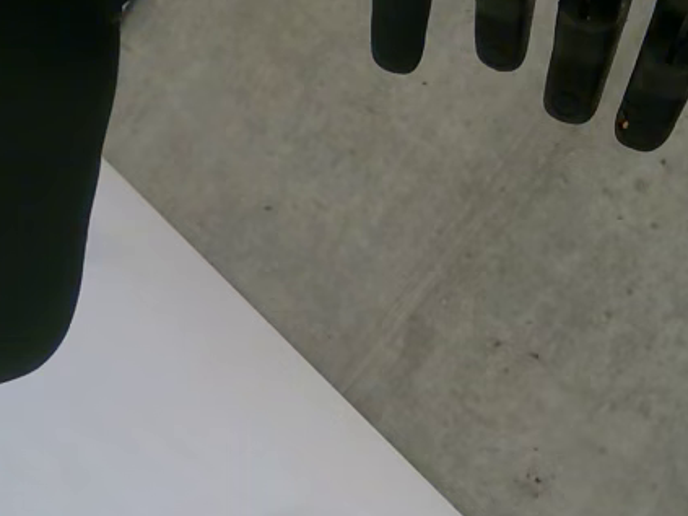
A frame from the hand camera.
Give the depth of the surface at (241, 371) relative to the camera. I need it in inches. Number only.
23.2
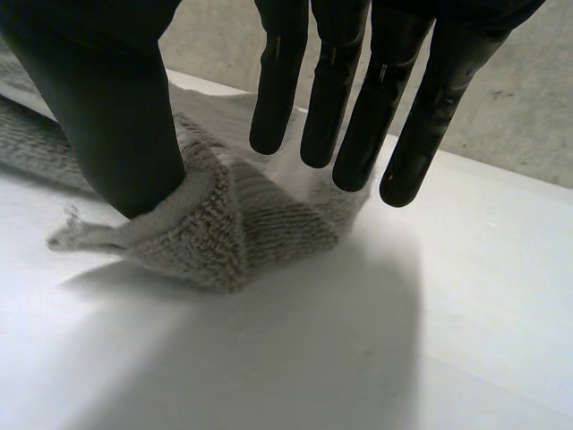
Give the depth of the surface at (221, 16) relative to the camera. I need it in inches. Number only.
25.4
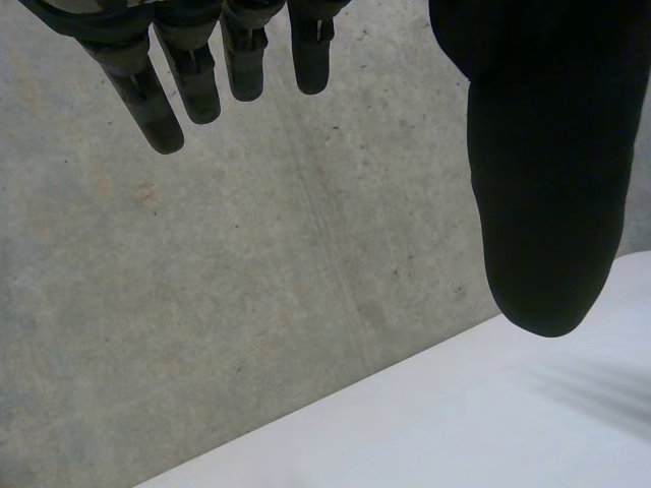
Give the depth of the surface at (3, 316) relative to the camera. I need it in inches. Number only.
21.5
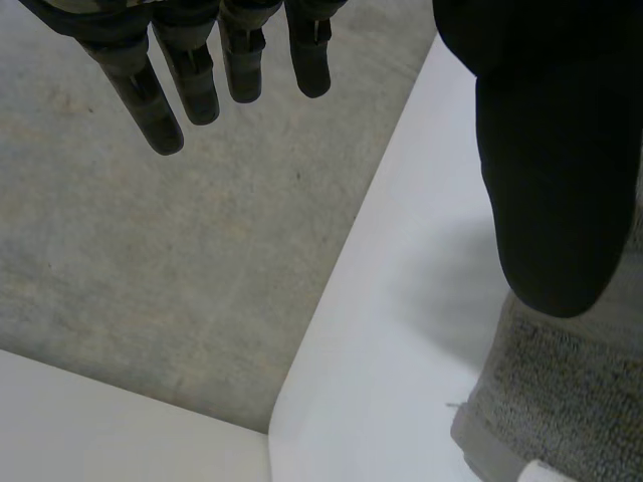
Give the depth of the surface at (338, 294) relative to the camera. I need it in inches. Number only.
19.9
